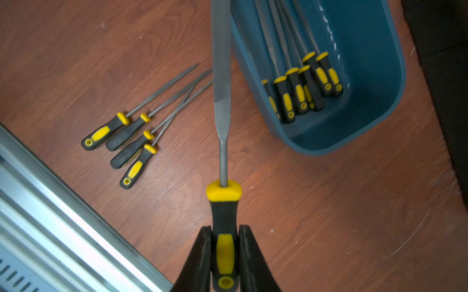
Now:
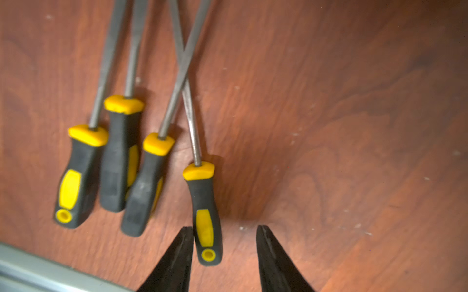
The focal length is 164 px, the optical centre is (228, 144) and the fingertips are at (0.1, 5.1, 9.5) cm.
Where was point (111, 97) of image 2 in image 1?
[143, 113]
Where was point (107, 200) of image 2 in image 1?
[111, 143]
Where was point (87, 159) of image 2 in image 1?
[117, 125]
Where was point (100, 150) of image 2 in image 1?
[124, 126]
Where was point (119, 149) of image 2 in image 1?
[133, 129]
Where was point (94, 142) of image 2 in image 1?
[124, 121]
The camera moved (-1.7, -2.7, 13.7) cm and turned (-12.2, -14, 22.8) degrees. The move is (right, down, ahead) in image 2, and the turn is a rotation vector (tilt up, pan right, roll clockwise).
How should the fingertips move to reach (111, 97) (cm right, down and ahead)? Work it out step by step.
Match in image 1: (143, 113)
Lens distortion: small
With the camera's turn undone = (143, 113) rotated by (12.2, 14, -22.8) degrees = (174, 107)
Parallax in x = 174 - 111 = 63 px
Pixels from centre = 174 - 228 = -54 px
Depth = (focal length * move right - pixels from centre * move ahead) / parallax = (164 * (-1.7) - (-54) * 13.7) / 63 = (-278.8 - (-739.8)) / 63 = 461 / 63 = 7.3 cm
Right of the camera ~ -5.3 cm
Down from the camera ~ -1.9 cm
From the fingertips = (right, down, depth) - fingertips = (-5.3, -1.9, 7.3) - (0.1, 5.1, 9.5) = (-5.4, -7.0, -2.2) cm
Would the fingertips close on that exact spot? no
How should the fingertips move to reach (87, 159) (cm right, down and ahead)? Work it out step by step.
Match in image 1: (117, 125)
Lens distortion: small
With the camera's turn undone = (117, 125) rotated by (12.2, 14, -22.8) degrees = (161, 127)
Parallax in x = 161 - 87 = 74 px
Pixels from centre = 161 - 228 = -67 px
Depth = (focal length * move right - pixels from centre * move ahead) / parallax = (164 * (-1.7) - (-67) * 13.7) / 74 = (-278.8 - (-917.9)) / 74 = 639.1 / 74 = 8.6 cm
Right of the camera = (x - centre x) * depth / focal length = (87 - 228) * 8.6 / 164 = -7.4 cm
Down from the camera = (y - centre y) * depth / focal length = (159 - 144) * 8.6 / 164 = 0.8 cm
From the fingertips = (right, down, depth) - fingertips = (-7.4, 0.8, 8.6) - (0.1, 5.1, 9.5) = (-7.5, -4.3, -0.9) cm
Would the fingertips close on that exact spot? no
